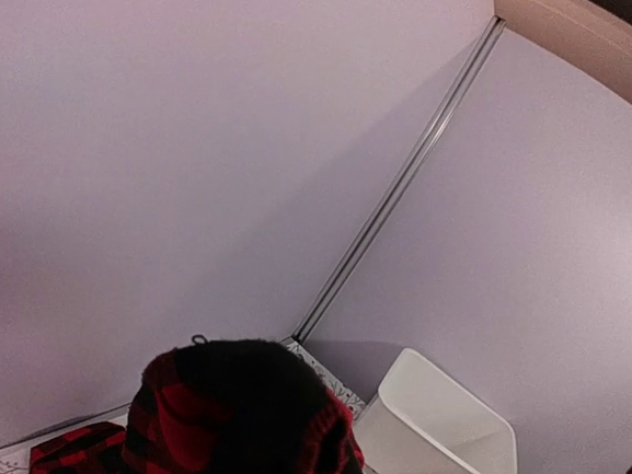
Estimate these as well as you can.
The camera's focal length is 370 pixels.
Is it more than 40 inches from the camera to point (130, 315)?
no
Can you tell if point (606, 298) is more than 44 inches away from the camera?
no
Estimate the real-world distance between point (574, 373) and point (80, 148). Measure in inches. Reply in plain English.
36.8 inches
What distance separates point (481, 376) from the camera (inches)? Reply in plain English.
Close to 30.0 inches.
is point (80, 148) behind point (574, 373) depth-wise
no
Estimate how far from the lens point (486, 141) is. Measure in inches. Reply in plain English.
29.6 inches or so.
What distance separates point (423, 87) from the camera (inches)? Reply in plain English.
Maybe 25.7 inches.
